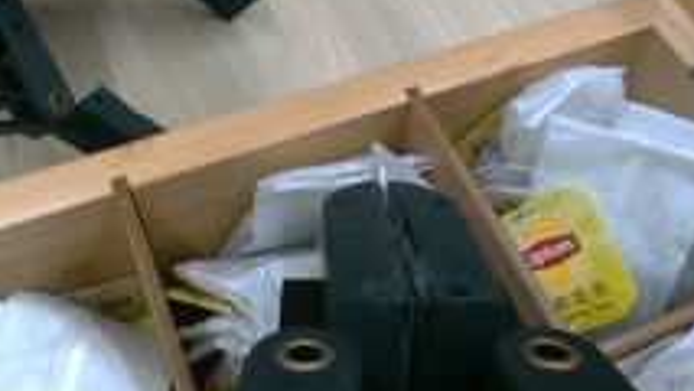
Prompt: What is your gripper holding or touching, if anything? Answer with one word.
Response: teabag

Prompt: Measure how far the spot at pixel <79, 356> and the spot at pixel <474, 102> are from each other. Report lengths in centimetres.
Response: approx 10.8 cm

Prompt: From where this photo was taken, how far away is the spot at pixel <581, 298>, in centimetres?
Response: That's 15.9 cm.

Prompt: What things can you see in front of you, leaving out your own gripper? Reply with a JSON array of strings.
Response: ["wooden box with dividers", "tea bags", "yellow Lipton tag", "black metal or plastic parts", "light wood-grain surface"]

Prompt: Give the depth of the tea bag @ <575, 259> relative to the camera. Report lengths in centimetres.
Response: Its depth is about 15.9 cm.

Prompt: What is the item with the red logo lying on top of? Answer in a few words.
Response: a white tea bag

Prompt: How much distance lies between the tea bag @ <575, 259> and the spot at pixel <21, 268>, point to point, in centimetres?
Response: About 12.3 cm, straight-line.

